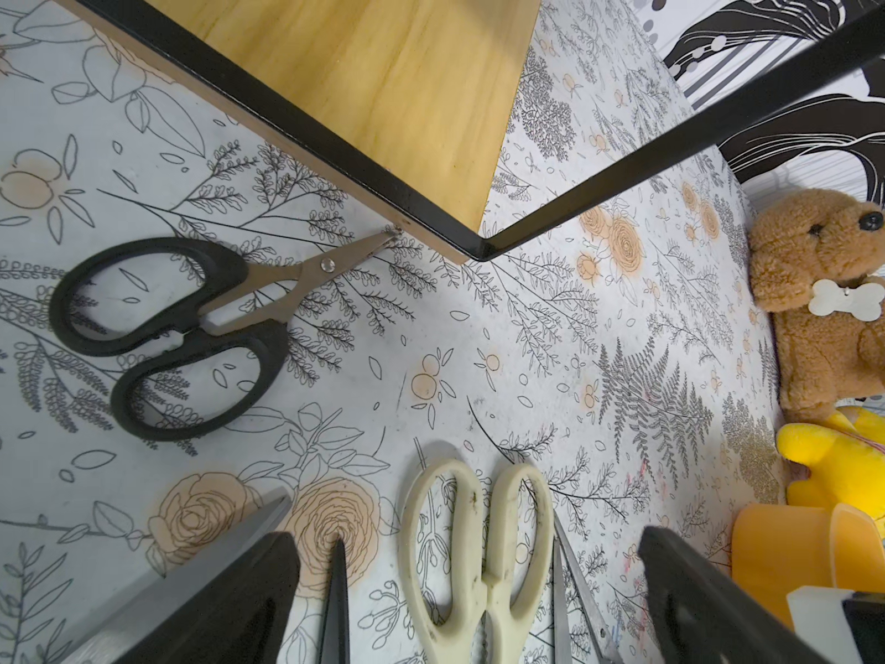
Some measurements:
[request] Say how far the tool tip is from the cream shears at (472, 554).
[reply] The gap is 7.4 centimeters.
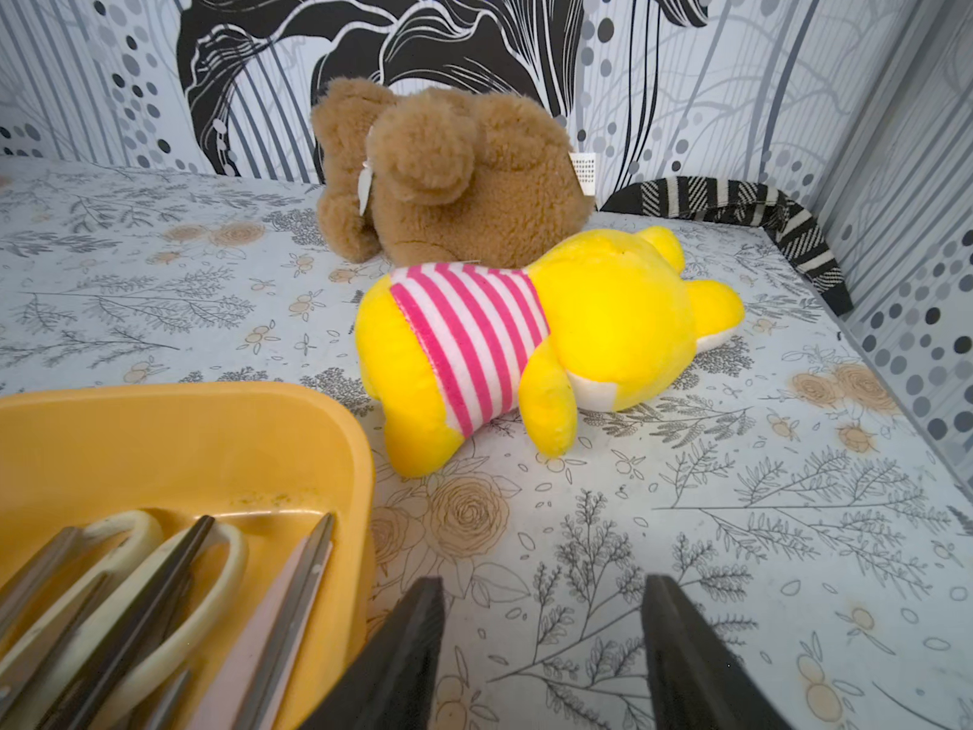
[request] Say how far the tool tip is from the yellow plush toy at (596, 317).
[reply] The gap is 12.1 centimeters.
